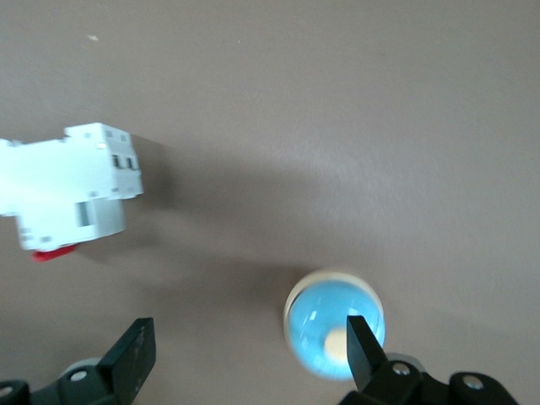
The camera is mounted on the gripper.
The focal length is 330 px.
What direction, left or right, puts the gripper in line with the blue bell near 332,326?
Easy: right.
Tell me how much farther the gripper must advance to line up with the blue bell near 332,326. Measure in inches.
About 0.9 inches.
